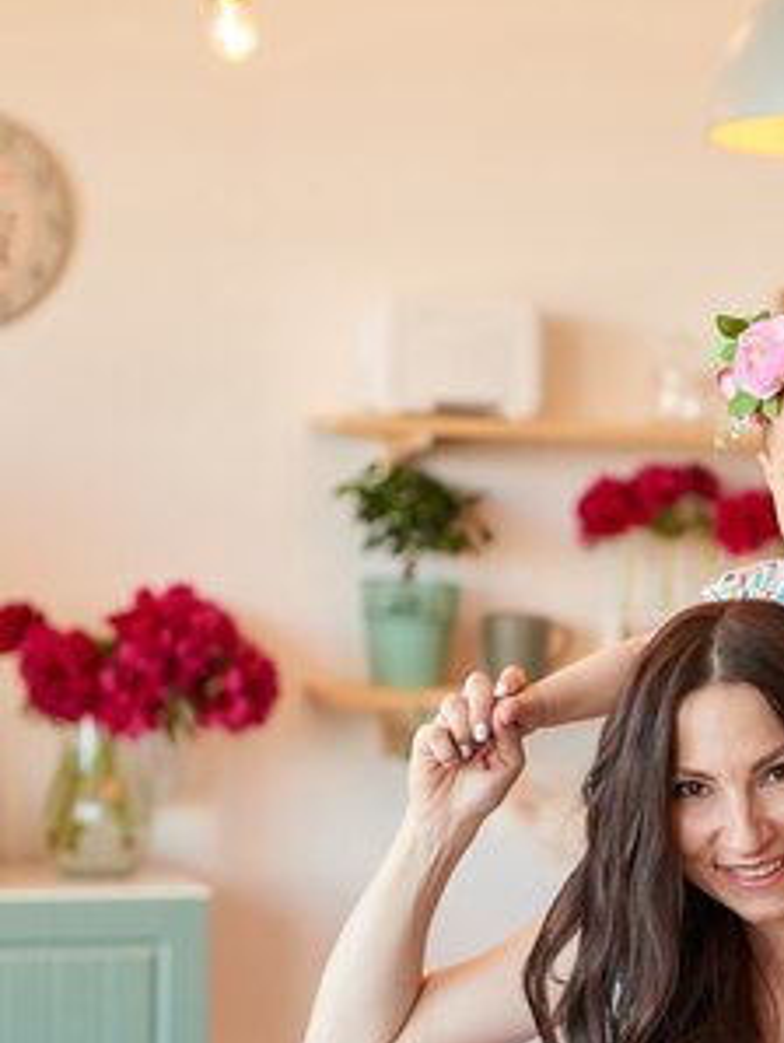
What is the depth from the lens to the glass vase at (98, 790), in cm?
386.3
